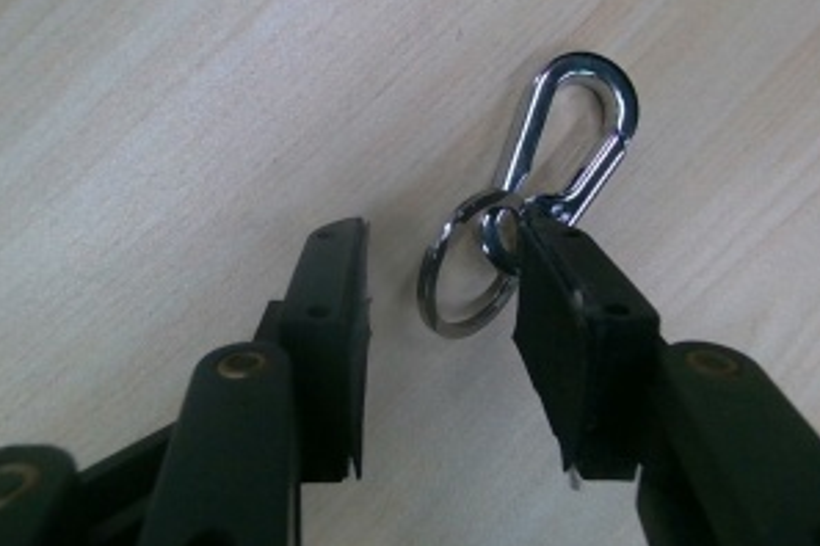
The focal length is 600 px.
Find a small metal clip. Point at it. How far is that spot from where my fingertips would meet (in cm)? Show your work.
Where the fingertips would meet: at (437, 268), depth ~ 11.4 cm
Small metal clip: at (583, 70), depth ~ 12.1 cm
Ahead = object depth - fingertip depth = 12.1 - 11.4 = 0.7 cm
Right of the fingertips ~ 3.0 cm
Down from the fingertips ~ -4.0 cm
Distance = sqrt(ahead**2 + right**2 + down**2) = sqrt(0.7**2 + 3.0**2 + (-4.0)**2) = 5.0 cm
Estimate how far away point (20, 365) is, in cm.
11.1
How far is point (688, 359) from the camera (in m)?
0.070
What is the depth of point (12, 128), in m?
0.110
